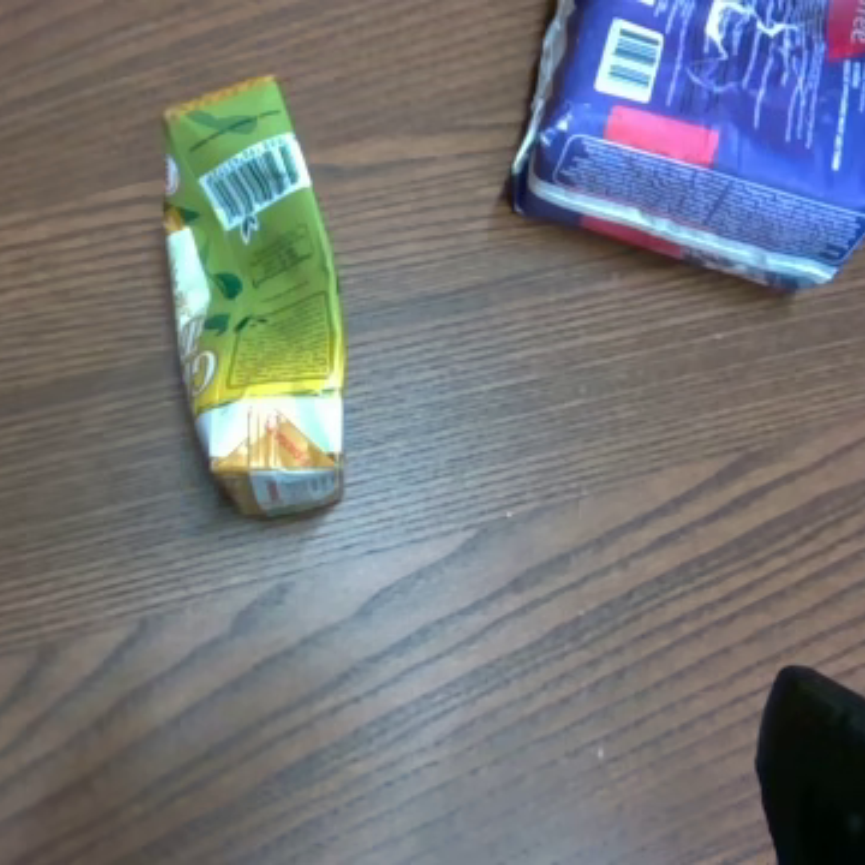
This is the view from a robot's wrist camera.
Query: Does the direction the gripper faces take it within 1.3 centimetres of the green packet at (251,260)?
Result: No
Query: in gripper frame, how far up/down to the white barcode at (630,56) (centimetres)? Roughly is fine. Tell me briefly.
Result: The gripper should go 7 centimetres up.
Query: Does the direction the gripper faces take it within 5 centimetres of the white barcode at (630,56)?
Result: No
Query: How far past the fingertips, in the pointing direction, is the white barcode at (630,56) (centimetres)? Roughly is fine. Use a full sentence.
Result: Counting only the direction the gripper points, the white barcode at (630,56) is ahead of the jaw tips by 24 centimetres.
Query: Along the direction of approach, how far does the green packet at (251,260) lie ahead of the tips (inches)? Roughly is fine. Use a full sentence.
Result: Along the gripper's pointing direction, the green packet at (251,260) lies ahead of the fingertips by 7 inches.
